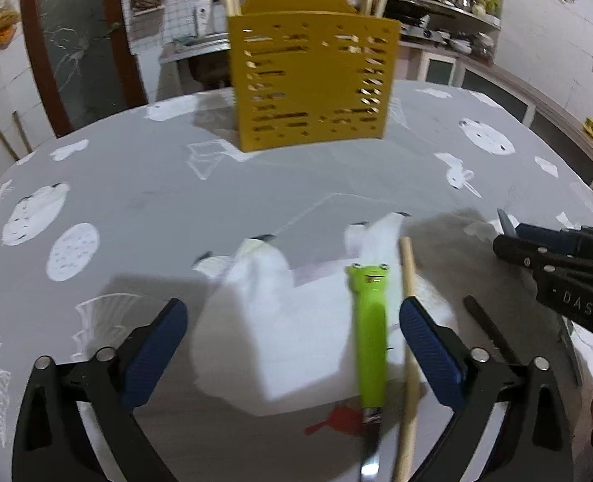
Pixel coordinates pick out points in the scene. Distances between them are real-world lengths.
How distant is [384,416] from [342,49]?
0.256 meters

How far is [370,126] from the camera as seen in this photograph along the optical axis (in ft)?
0.790

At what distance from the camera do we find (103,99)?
1.000m

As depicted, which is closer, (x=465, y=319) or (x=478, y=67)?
(x=465, y=319)

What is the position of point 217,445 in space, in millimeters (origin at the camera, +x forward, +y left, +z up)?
(91, 37, -98)

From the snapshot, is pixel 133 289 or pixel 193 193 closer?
pixel 133 289

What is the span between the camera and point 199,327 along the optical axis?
13.0 centimetres

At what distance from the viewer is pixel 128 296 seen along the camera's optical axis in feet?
0.450

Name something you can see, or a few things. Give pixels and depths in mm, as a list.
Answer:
- spoon (369, 339): 122 mm
- wooden stick (411, 388): 108 mm
- dark utensil (491, 327): 124 mm
- yellow slotted holder (312, 82): 192 mm

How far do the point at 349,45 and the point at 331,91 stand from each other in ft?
0.156

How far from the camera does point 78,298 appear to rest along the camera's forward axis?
13.1cm

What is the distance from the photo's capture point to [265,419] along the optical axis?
0.332 feet

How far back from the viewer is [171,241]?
0.540 feet

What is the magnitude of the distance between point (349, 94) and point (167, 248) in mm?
201

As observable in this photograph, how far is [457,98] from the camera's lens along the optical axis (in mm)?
357

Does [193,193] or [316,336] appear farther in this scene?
[193,193]

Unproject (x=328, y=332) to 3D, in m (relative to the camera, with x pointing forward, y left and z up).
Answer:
(0.130, -0.017, -0.048)

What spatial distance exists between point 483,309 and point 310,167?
174 millimetres
